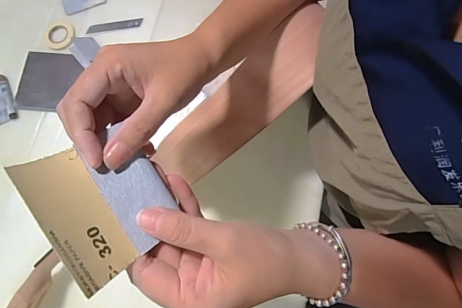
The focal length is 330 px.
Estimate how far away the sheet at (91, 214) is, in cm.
19.4
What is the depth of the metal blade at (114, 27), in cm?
57.6
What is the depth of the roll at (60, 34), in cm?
56.2
